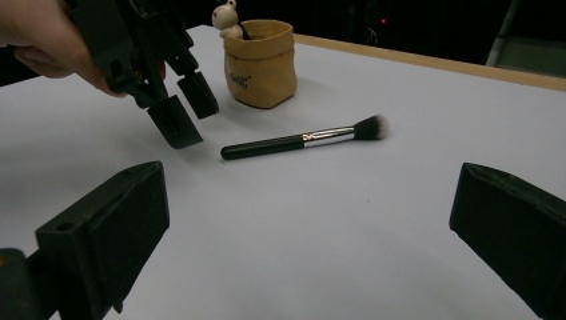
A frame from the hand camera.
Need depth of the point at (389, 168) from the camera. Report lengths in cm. 23.4
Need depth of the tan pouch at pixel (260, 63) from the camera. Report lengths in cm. 29.5
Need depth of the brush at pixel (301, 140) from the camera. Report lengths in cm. 25.6
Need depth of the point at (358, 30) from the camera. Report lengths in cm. 172.8
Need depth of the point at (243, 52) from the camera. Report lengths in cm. 29.1
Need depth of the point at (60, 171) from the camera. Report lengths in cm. 26.8
